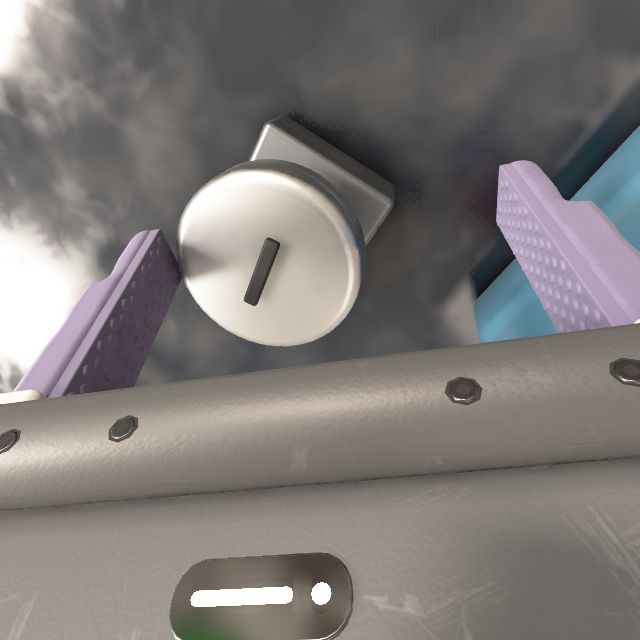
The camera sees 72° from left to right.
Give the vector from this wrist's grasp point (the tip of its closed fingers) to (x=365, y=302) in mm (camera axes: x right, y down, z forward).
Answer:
(22, 23, 80)

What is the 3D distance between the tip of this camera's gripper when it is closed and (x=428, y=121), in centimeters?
7.1

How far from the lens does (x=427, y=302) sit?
222mm

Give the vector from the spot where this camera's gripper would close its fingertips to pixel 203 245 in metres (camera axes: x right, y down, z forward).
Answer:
(-0.041, 0.007, 0.000)

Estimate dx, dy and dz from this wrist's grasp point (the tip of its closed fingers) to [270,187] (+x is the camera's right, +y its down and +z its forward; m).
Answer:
(-0.017, -0.008, -0.015)

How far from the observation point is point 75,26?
7.44 inches

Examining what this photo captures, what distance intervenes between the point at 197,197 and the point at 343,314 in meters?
0.06

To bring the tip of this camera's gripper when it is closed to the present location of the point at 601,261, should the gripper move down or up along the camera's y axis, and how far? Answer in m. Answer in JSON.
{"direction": "down", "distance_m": 0.020}

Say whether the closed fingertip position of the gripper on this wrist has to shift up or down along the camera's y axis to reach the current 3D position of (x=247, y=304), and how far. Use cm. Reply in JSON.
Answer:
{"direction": "down", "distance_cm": 2.7}

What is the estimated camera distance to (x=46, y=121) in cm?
21.4

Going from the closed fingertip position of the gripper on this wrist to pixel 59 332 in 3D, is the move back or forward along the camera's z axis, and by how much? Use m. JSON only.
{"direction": "back", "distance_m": 0.034}

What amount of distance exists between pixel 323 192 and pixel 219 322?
0.207 ft

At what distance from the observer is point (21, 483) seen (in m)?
0.06

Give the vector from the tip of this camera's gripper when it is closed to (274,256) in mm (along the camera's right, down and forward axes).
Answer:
(-17, 12, -7)

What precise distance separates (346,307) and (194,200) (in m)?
0.06

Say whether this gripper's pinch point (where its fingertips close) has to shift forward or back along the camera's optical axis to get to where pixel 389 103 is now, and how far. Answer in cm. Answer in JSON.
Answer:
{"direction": "forward", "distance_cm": 3.0}

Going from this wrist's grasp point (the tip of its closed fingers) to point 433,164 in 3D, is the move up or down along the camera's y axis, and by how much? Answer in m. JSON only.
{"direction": "up", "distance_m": 0.034}

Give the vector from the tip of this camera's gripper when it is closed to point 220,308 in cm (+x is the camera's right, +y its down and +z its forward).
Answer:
(-3.8, 2.8, 1.2)

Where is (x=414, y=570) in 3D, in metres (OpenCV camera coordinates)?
(0.009, 0.025, 0.044)

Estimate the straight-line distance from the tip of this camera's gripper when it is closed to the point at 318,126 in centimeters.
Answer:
6.5
